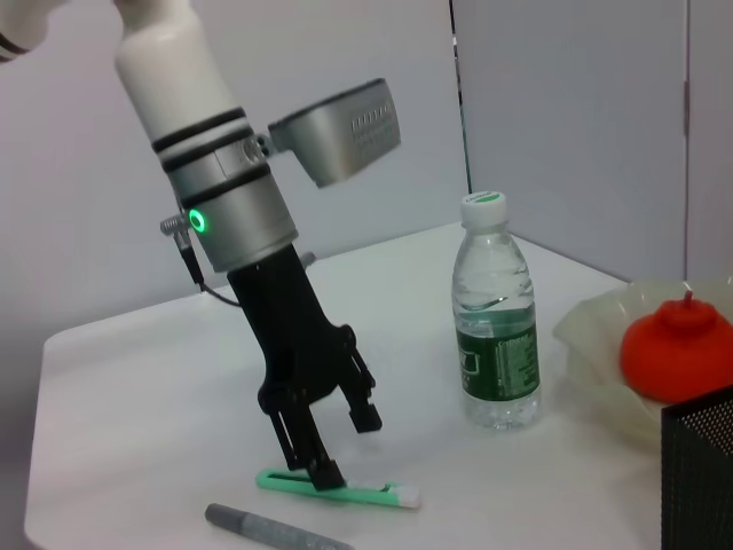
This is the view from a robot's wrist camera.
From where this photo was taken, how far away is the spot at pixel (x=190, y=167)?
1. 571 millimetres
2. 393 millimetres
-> 2.
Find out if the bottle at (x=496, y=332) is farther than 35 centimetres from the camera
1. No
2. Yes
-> 2.
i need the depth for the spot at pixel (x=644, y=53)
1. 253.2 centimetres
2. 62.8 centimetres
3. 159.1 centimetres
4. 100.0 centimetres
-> 2.
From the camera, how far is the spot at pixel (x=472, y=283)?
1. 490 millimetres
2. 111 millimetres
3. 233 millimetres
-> 1.
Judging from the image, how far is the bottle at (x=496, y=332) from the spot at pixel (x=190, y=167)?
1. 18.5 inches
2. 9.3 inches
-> 2.
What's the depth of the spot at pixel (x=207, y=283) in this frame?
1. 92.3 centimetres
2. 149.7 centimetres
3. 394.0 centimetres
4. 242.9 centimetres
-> 1.
